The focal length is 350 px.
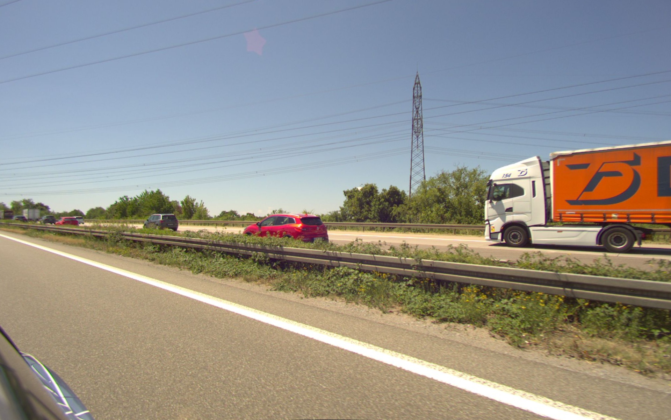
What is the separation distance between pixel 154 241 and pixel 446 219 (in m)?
22.2

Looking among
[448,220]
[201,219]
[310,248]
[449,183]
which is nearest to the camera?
[310,248]

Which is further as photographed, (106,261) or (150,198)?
(150,198)

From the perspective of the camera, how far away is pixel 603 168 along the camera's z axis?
14531 mm

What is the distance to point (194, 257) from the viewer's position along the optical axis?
36.8 ft

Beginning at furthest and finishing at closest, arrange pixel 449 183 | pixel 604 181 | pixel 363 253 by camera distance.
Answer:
pixel 449 183, pixel 604 181, pixel 363 253

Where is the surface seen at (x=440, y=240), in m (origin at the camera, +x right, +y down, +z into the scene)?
(6.25, 1.76, 19.79)

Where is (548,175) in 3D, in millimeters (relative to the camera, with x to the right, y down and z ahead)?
(9338, -1377, 14950)

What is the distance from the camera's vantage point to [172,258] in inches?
455

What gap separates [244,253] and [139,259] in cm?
512

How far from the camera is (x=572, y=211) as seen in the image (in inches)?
563

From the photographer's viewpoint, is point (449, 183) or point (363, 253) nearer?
point (363, 253)

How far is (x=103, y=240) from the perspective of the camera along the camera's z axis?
1782cm

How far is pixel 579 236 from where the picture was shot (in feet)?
48.1

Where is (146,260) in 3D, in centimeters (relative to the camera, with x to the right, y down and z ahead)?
(-627, 171, 1189)

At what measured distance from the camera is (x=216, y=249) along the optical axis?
10477mm

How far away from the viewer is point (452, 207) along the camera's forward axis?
2923 cm

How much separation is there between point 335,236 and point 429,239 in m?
10.4

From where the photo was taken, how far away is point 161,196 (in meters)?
75.7

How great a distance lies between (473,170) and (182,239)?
1471 inches

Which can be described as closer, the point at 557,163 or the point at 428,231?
the point at 557,163

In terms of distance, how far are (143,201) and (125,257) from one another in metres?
74.1

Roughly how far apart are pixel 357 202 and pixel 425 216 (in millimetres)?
7566
